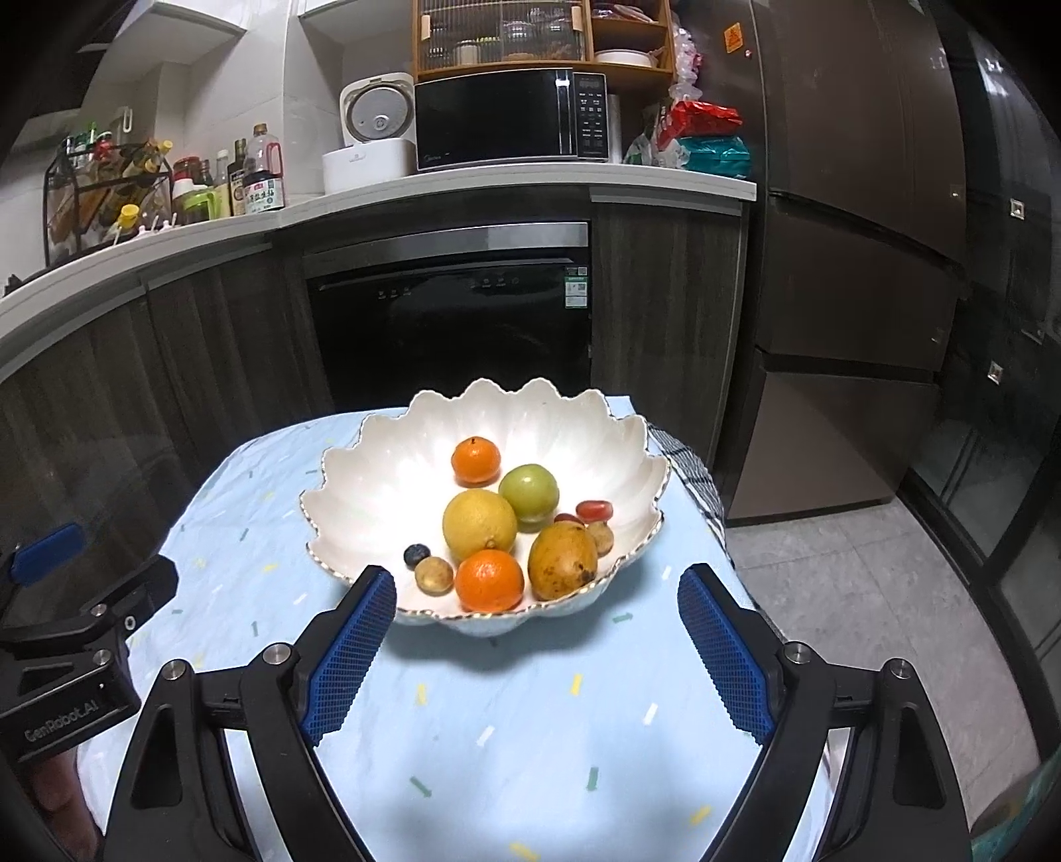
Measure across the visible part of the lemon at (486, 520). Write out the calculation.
Physical size ≈ 5.2 cm
Edges: (442, 529), (515, 515)
Size in the image = √((515 - 442)² + (529 - 515)²) = 74 px
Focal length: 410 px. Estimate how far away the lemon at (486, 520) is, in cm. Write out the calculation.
Distance from the camera = focal length · physical size / size in the image = 410 · 5.2 / 74 = 28.8 cm
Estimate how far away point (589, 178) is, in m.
0.604
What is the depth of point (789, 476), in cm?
87.8
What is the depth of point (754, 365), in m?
0.760
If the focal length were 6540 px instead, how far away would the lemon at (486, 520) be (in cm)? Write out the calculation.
Distance from the camera = focal length · physical size / size in the image = 6540 · 5.2 / 74 = 459.6 cm
